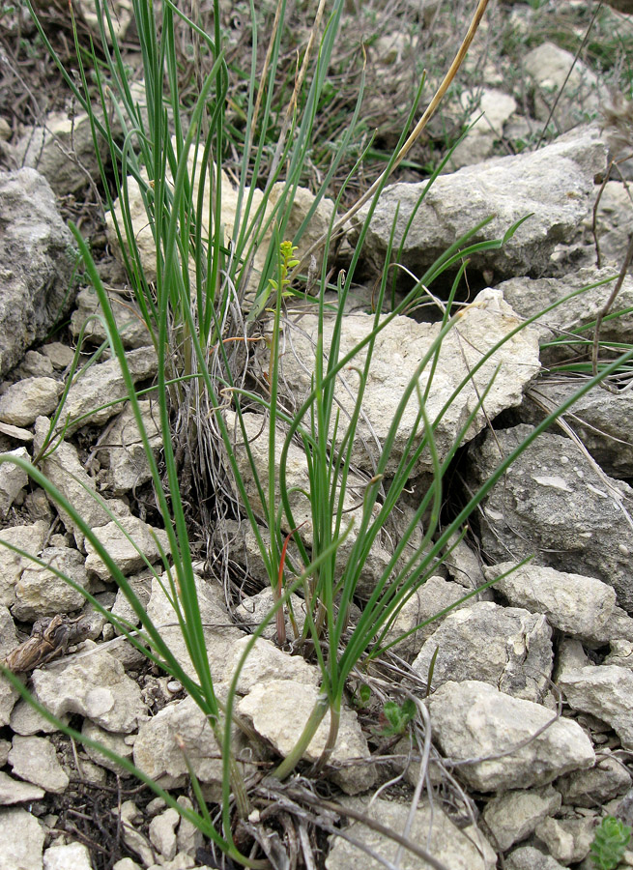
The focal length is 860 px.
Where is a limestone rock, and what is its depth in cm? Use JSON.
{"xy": [405, 365], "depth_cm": 49.7}
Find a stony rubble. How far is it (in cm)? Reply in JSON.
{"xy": [504, 730], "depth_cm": 35.0}
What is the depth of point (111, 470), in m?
0.47
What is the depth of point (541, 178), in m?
0.60
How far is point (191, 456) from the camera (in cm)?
46.8
